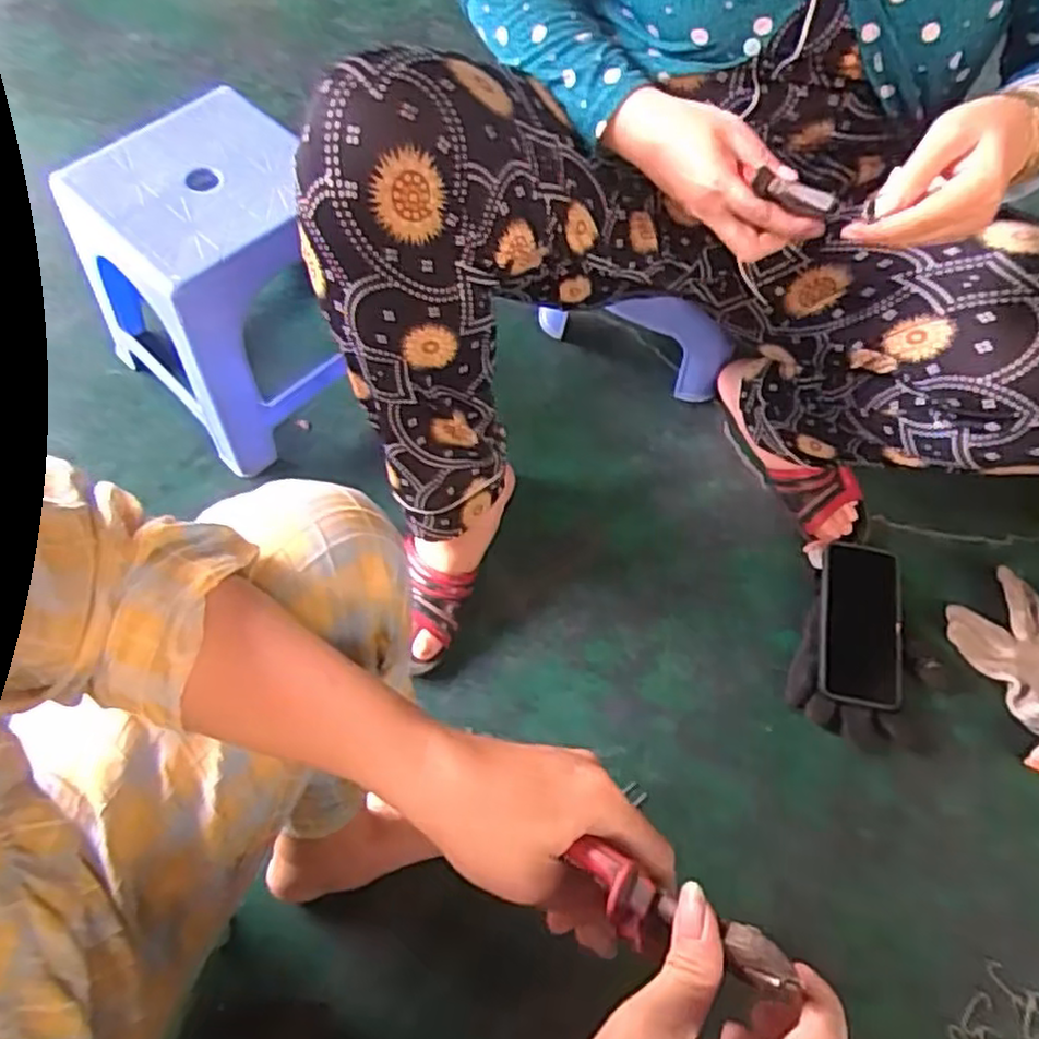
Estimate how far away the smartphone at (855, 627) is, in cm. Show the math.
Edge pixels: (859, 544), (859, 707)
Actual span across the view ≈ 17.1 cm
Span in pixels = 707 − 544 = 163 px
Focal length ≈ 800 px
Distance = focal length × actual span / span in pixels = 800 × 17.1 / 163 = 83.9 cm
